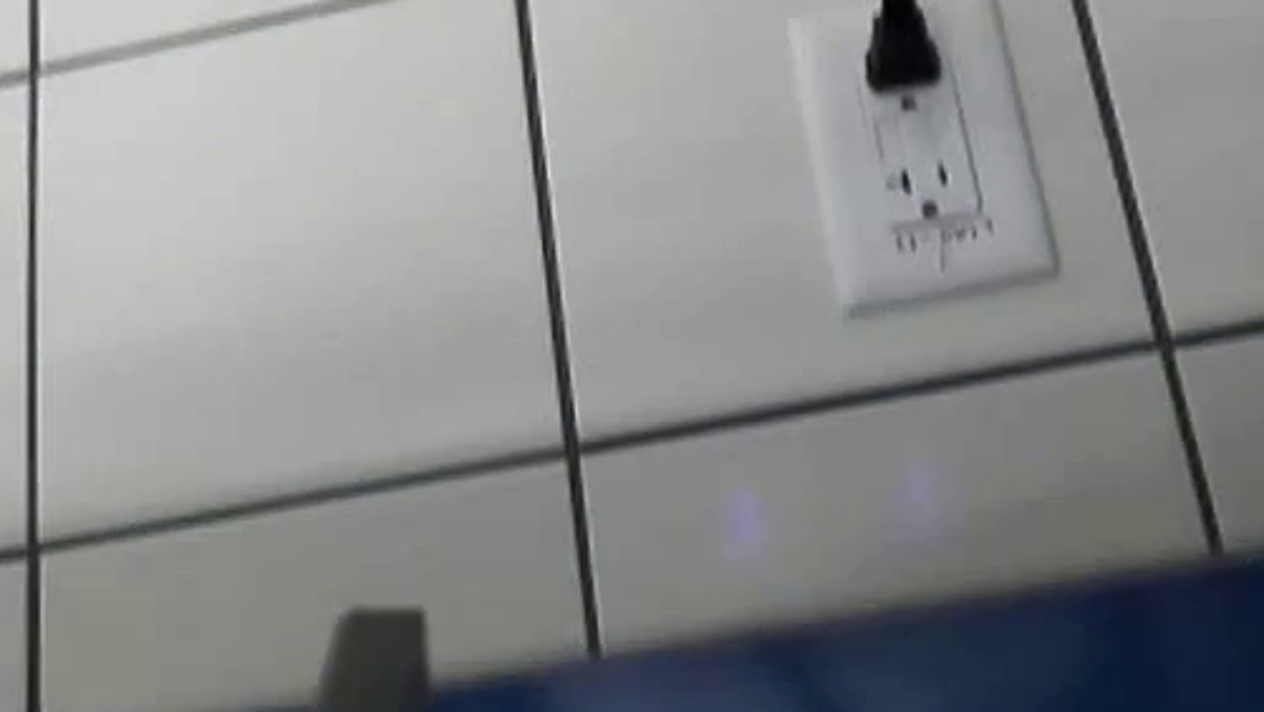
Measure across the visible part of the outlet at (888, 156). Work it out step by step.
Physical size ≈ 7.5 cm
Endpoints: (812, 172), (1025, 128)
Apparent size = sqrt((1025 - 812)^2 + (172 - 128)^2) = 217 px
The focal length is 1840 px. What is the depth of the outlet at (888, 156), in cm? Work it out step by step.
Depth = focal length * physical size / apparent size = 1840 * 7.5 / 217 = 63.6 cm
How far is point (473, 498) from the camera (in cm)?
64.3
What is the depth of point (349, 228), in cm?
69.1
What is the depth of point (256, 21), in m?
0.733
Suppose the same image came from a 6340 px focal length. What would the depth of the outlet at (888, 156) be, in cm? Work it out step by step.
Depth = focal length * physical size / apparent size = 6340 * 7.5 / 217 = 219.1 cm
